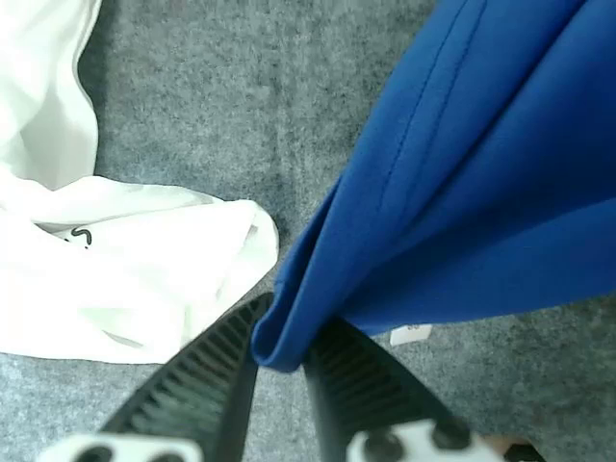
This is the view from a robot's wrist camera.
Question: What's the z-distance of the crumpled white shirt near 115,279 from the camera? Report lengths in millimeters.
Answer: roughly 197 mm

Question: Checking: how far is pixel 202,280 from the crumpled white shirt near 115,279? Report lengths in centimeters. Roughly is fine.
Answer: roughly 4 cm

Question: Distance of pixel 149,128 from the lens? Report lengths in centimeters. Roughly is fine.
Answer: roughly 20 cm

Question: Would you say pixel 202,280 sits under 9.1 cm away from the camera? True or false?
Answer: false

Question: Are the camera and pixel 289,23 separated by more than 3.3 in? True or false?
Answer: true

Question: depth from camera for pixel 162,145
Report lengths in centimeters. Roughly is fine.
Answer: roughly 21 cm

